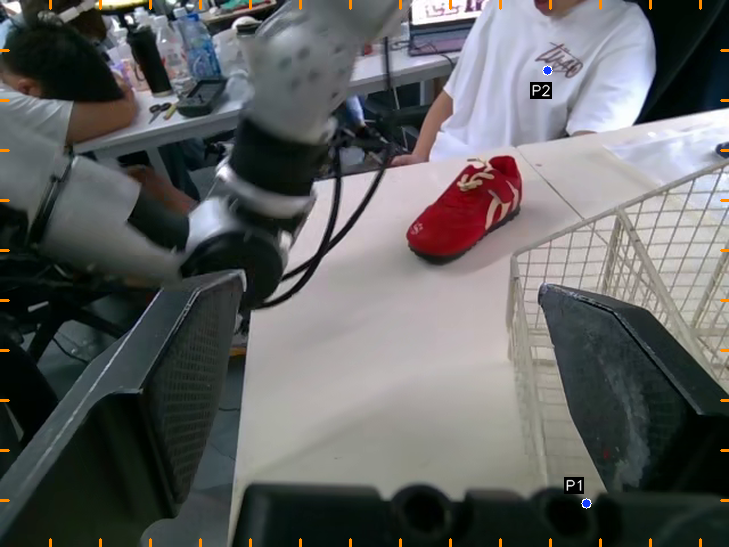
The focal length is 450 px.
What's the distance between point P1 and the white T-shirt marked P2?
38.9 inches
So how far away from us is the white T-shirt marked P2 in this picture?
34.4 inches
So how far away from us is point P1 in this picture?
1.8 inches
